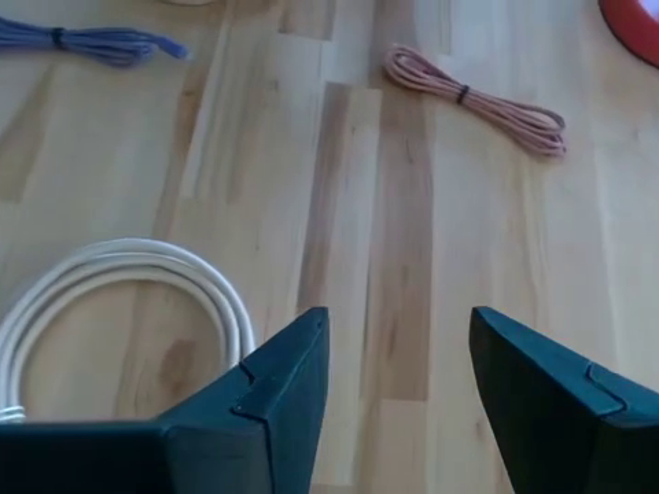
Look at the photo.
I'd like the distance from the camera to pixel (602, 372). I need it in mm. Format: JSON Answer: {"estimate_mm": 68}
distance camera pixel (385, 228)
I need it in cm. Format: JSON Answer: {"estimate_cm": 31.3}
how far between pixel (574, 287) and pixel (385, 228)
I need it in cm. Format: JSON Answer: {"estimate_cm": 14.4}
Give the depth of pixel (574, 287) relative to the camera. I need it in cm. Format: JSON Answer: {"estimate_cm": 30.8}
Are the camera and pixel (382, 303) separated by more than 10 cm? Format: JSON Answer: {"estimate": true}
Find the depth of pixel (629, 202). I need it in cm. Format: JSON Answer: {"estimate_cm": 33.6}
